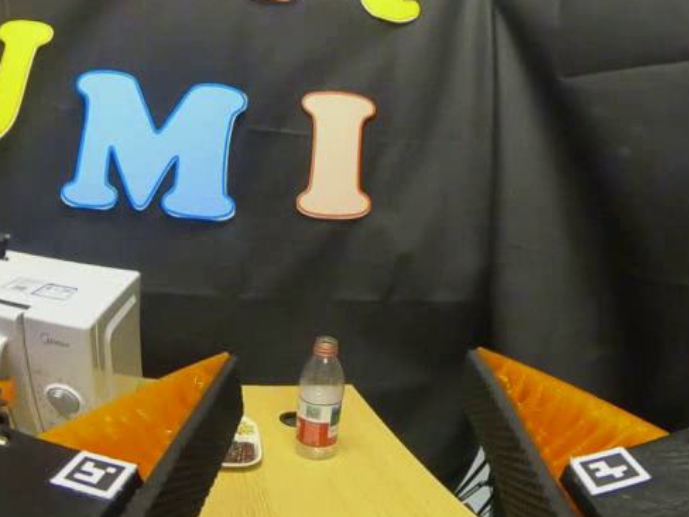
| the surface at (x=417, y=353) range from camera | 101.0 centimeters |
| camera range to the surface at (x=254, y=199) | 87.2 centimeters |
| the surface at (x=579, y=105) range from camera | 67.2 centimeters |
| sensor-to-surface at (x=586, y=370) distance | 72.9 centimeters |
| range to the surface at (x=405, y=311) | 98.5 centimeters |
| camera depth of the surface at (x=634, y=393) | 64.4 centimeters |
